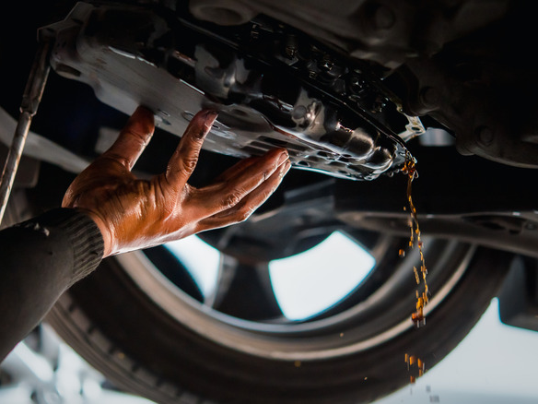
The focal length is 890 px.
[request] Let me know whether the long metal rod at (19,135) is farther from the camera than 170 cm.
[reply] No.
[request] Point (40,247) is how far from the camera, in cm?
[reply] Around 79.2 cm.
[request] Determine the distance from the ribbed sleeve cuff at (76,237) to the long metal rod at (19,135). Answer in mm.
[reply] Best guess: 192 mm.
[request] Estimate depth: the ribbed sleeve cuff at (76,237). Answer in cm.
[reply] Looks like 83.6 cm.
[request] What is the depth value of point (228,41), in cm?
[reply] That's 83.0 cm.
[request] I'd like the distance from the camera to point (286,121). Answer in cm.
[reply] Roughly 85.6 cm.
